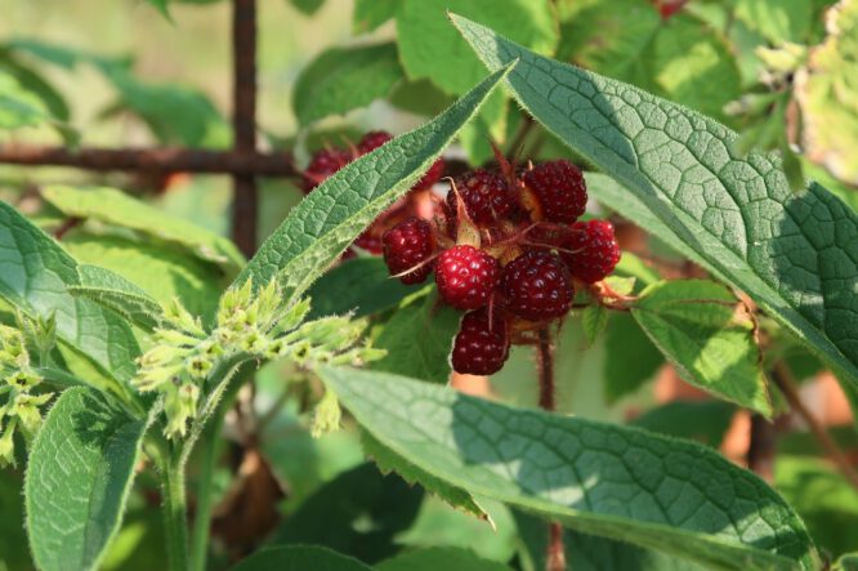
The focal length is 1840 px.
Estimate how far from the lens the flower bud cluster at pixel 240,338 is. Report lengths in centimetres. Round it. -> 28 cm
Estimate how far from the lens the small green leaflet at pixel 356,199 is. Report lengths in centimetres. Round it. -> 29 cm
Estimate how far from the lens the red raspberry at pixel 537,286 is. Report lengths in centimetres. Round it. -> 30 cm
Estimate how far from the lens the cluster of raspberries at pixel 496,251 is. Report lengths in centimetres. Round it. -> 31 cm
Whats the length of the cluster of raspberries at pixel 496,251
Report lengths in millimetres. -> 53 mm
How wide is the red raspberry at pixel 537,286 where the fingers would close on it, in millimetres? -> 12 mm
